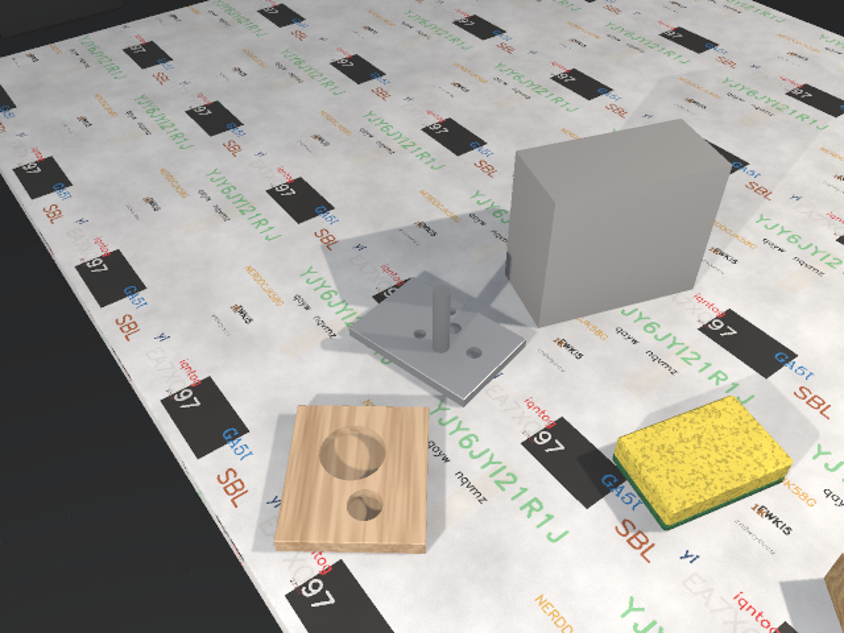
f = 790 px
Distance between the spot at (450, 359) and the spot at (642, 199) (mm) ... 185
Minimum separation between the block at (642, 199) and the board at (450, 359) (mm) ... 24
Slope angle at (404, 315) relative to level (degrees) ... 0
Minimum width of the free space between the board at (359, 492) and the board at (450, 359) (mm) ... 23
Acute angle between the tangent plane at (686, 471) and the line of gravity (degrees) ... 90
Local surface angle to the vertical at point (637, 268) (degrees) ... 0
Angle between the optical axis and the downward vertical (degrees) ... 45
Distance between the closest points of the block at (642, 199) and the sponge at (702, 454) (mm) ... 125
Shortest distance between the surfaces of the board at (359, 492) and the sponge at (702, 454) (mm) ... 128
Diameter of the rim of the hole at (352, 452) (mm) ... 45
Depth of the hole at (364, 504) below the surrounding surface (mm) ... 9
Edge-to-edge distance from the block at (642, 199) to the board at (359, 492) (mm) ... 127
